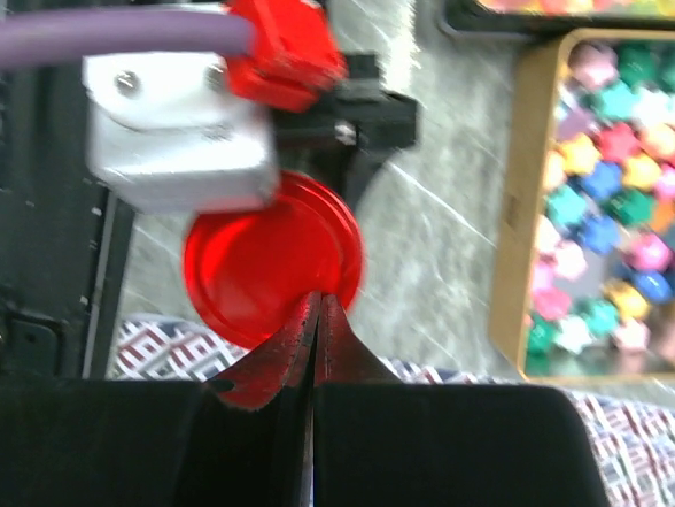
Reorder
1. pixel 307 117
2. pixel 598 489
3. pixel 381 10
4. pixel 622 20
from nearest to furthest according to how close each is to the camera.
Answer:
1. pixel 598 489
2. pixel 307 117
3. pixel 622 20
4. pixel 381 10

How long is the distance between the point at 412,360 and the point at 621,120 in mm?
196

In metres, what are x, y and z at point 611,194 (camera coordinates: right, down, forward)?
(0.171, -0.036, 0.279)

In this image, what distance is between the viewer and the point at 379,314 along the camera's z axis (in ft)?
0.980

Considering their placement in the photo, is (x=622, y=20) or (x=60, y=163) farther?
(x=60, y=163)

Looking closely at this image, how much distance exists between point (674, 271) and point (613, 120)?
4.32 inches

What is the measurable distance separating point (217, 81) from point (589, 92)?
0.244m

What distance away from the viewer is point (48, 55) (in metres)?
0.069

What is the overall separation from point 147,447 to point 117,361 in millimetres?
281

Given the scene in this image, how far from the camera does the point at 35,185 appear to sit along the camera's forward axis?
0.848 ft

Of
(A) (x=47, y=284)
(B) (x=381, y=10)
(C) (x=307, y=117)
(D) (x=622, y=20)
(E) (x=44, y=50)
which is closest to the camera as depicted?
(E) (x=44, y=50)

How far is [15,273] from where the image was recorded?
0.270 metres

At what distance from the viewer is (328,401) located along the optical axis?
0.110 feet

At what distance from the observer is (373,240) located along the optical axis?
28.5 cm

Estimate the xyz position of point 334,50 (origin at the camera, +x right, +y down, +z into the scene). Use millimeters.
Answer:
(-1, -41, 91)

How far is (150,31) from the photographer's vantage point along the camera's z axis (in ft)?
0.242

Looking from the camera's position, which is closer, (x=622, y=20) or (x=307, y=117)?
(x=307, y=117)

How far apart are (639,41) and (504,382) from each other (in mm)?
222

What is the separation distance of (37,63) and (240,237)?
0.300ft

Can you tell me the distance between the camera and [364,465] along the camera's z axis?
31 mm

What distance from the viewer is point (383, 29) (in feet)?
0.830

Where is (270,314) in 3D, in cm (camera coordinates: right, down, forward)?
(-2.4, 2.2, 16.1)
